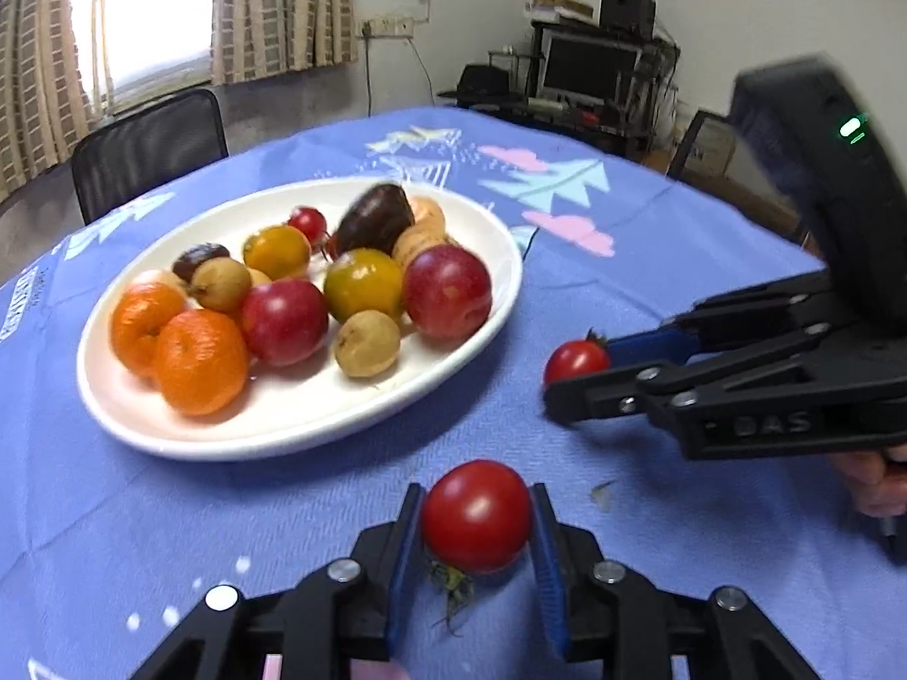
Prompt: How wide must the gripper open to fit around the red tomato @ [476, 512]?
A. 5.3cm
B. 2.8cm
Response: B. 2.8cm

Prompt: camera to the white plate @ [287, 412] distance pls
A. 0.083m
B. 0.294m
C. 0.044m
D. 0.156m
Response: D. 0.156m

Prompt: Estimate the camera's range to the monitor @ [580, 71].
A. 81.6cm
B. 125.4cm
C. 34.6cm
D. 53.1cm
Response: B. 125.4cm

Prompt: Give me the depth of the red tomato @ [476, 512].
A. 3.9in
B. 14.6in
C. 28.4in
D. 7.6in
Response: A. 3.9in

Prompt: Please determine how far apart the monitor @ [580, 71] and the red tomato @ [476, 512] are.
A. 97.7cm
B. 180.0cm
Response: B. 180.0cm

